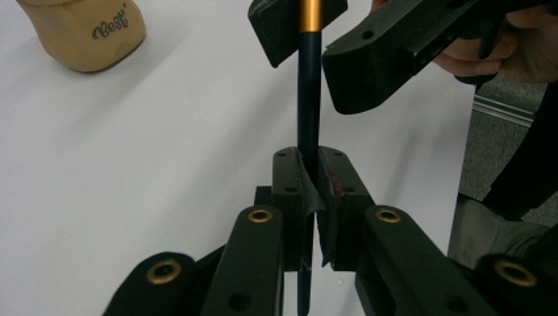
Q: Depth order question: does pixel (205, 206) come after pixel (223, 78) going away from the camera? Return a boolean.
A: False
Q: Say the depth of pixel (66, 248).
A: 17.4 centimeters
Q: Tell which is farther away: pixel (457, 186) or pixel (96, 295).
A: Pixel (457, 186)
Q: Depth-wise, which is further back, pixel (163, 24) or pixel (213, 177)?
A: Pixel (163, 24)
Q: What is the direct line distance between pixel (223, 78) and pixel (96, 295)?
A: 18.2 centimeters
